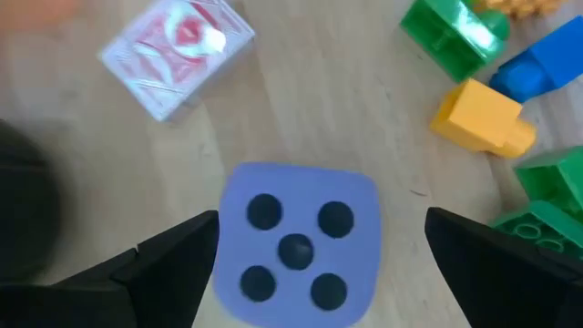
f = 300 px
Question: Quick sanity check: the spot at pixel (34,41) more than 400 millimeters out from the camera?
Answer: no

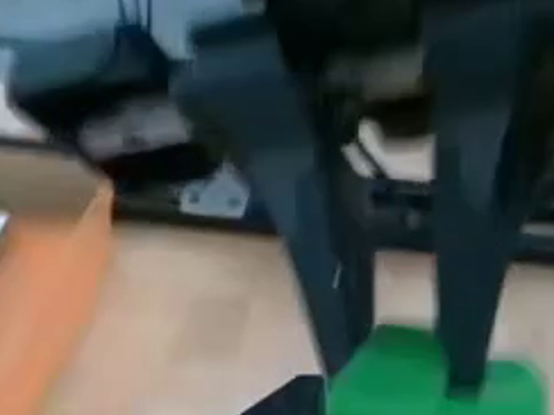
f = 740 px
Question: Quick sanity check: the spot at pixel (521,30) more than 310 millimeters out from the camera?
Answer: no

